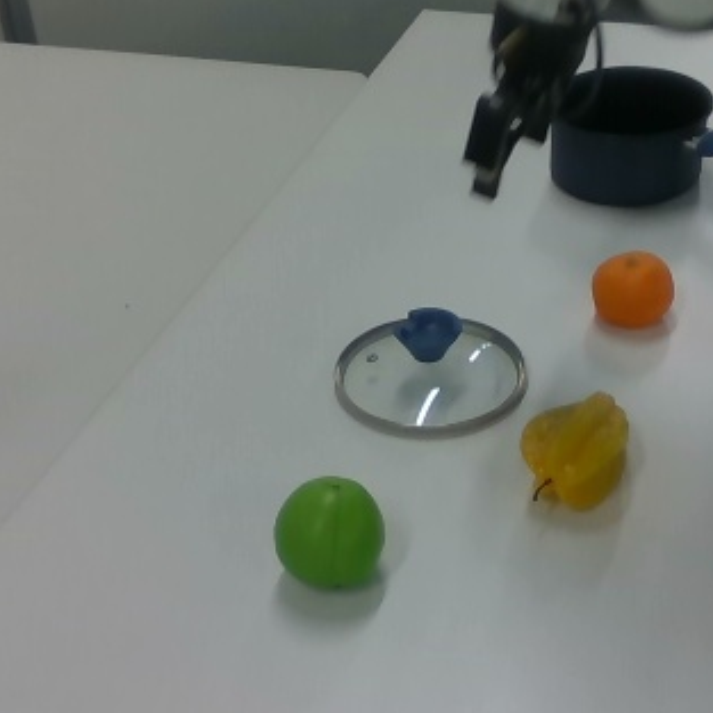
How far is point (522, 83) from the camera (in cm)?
104.5
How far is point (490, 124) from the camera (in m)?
1.04
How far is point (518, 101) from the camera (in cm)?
105.2
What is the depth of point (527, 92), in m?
1.05
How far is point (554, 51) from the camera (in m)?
1.02
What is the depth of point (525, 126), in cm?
107.1
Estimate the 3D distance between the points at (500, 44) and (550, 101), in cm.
11.4
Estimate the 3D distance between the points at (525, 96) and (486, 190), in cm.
8.4
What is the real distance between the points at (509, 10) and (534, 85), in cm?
6.9
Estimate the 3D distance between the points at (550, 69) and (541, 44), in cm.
2.4
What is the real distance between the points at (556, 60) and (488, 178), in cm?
11.1
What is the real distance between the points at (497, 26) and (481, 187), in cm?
13.1
